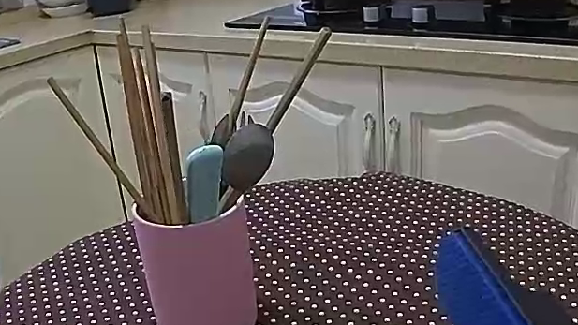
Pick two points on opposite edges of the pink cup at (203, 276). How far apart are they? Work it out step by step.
Actual size ≈ 7.9 cm
Edge pixels: (145, 282), (253, 271)
Size in pixels = √((253 − 145)² + (282 − 271)²) = 109 px
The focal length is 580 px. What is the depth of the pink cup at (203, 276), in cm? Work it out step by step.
Depth = focal length × actual size ÷ size in pixels = 580 × 7.9 ÷ 109 = 42.0 cm
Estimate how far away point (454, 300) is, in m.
0.10
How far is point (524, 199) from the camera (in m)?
0.80
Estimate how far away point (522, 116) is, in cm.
77.7
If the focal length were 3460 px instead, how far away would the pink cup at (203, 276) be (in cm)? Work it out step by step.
Depth = focal length × actual size ÷ size in pixels = 3460 × 7.9 ÷ 109 = 250.8 cm
